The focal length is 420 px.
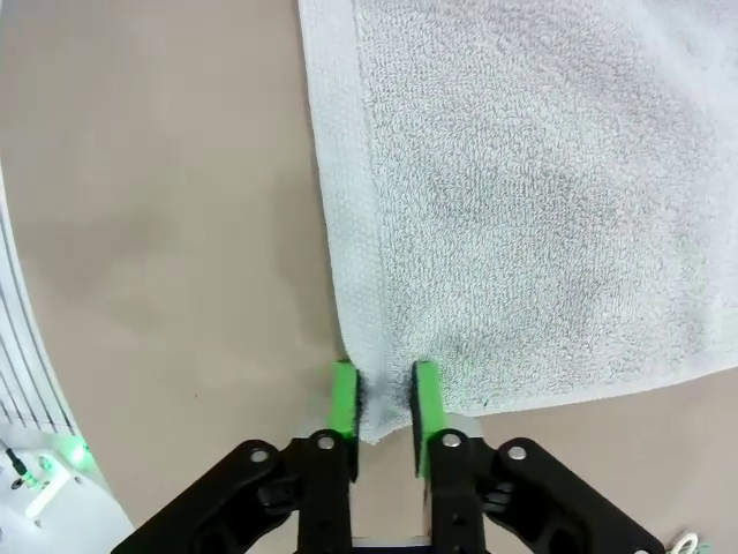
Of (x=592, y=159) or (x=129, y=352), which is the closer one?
(x=592, y=159)

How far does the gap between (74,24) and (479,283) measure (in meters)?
0.19

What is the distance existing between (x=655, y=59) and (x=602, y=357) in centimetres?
12.2

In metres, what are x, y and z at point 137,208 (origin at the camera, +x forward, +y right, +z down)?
(0.135, -0.085, -0.028)

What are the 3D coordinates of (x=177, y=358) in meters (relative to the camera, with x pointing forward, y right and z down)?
(0.155, -0.078, 0.030)

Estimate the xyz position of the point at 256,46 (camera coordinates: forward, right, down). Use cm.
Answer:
(11.8, -3.7, -7.7)

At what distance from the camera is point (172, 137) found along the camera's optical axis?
0.13 metres

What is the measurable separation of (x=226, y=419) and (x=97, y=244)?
0.09 meters

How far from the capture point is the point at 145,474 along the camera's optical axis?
0.587 feet

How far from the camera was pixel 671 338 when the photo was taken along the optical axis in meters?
0.15

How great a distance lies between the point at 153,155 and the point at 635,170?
174 millimetres

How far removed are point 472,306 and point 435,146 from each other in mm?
57

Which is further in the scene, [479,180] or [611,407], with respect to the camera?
[611,407]

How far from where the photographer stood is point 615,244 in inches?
5.46

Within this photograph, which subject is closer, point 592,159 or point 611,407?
point 592,159

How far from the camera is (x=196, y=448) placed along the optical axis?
0.561 feet

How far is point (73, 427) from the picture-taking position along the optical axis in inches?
13.38

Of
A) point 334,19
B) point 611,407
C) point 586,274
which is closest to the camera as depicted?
point 334,19

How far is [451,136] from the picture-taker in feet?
0.42

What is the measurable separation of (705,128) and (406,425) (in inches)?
6.90

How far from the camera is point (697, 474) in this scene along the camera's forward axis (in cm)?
18.5

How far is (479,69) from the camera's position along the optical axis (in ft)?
0.40

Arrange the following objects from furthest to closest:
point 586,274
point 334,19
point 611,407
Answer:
point 611,407
point 586,274
point 334,19
